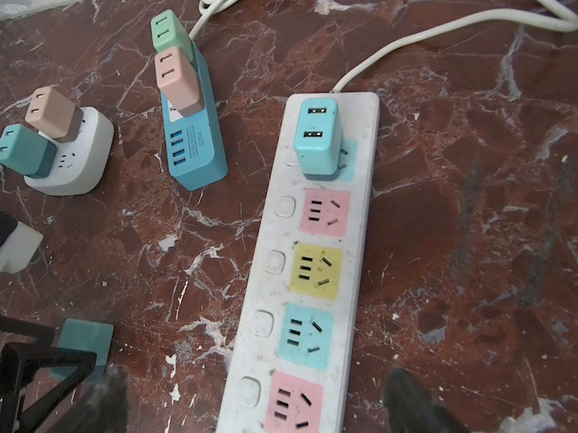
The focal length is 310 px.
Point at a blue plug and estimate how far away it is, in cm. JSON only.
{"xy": [317, 133], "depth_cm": 21.2}
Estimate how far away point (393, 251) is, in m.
0.241
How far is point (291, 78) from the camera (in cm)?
33.1
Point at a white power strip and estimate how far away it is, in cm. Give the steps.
Position in the image: (280, 414)
Edge pixels: (249, 280), (357, 295)
Size in pixels = sqrt((357 - 249)^2 + (295 - 280)^2) = 109 px
Physical size ≈ 7.8 cm
Distance = focal length * physical size / size in pixels = 310 * 7.8 / 109 = 22.2 cm
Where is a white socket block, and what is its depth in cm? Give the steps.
Position in the image: (80, 158)
Edge pixels: (57, 195), (87, 107)
Size in pixels = sqrt((87 - 57)^2 + (195 - 107)^2) = 93 px
Physical size ≈ 10.4 cm
Distance = focal length * physical size / size in pixels = 310 * 10.4 / 93 = 34.7 cm
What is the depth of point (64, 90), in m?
0.462
